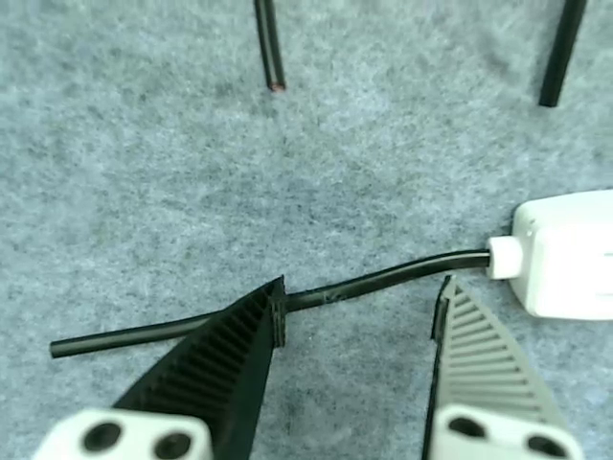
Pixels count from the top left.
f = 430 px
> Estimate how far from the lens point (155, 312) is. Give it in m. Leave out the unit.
0.138
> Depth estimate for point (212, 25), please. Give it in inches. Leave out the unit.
4.2
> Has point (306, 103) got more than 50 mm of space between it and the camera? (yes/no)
yes
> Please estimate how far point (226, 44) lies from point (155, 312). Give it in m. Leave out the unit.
0.083
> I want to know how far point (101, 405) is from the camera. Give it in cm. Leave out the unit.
15.2
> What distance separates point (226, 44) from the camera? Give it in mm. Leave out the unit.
109
